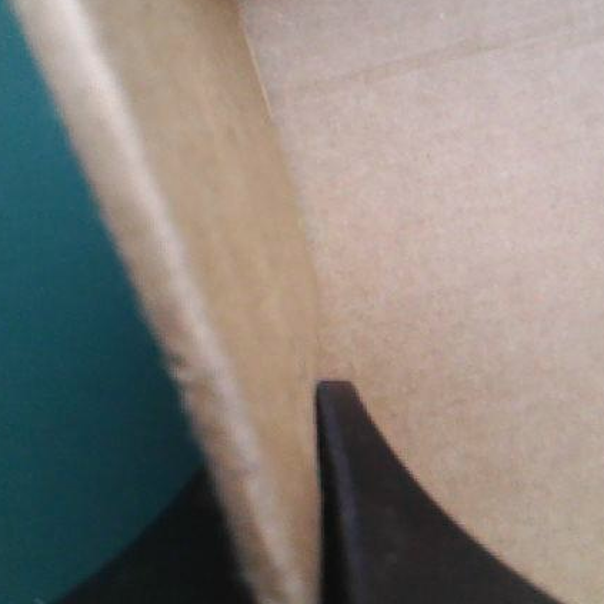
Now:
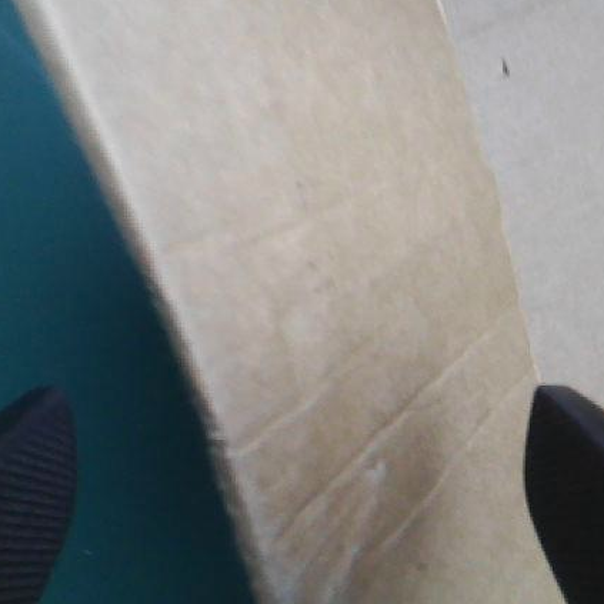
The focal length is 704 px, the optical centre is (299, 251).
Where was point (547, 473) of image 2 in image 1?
on the gripper
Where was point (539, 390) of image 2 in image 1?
on the gripper
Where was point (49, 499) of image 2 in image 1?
on the gripper
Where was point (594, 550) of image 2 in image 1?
on the gripper
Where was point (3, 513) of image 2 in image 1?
on the gripper
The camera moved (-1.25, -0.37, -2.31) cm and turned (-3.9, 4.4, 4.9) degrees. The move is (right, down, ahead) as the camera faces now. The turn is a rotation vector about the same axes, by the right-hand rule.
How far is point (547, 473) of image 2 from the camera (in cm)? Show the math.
Same point in image 1: it moves with the camera, so can't triangulate
Estimated depth ≈ 11.1 cm
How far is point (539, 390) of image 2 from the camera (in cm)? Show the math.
Same point in image 1: it moves with the camera, so can't triangulate
Estimated depth ≈ 11.7 cm
